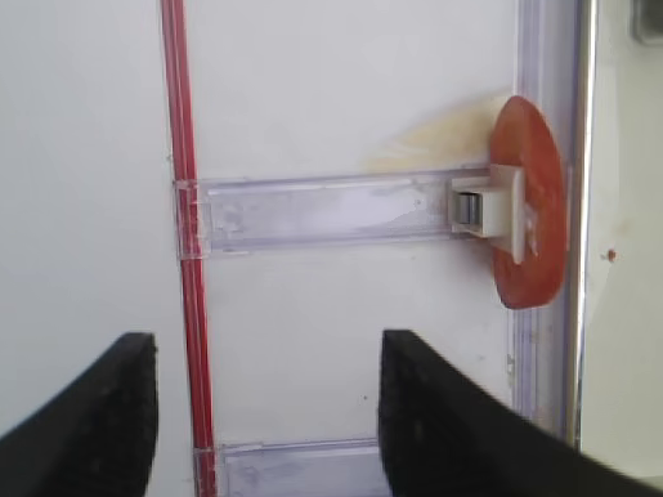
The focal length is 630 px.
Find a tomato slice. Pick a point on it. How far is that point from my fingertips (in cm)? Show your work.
Where the fingertips would meet: at (271, 376), depth ≈ 12.1 cm
Tomato slice: at (523, 142), depth ≈ 25.9 cm
Ahead = object depth − fingertip depth = 25.9 − 12.1 = 13.8 cm
Right of the fingertips ≈ 10.4 cm
Down from the fingertips ≈ -6.4 cm
Distance = √(ahead² + right² + down²) = √(13.8² + 10.4² + (-6.4)²) = 18.4 cm
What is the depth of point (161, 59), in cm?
29.6
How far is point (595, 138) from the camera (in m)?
0.31
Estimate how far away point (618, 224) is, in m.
0.31
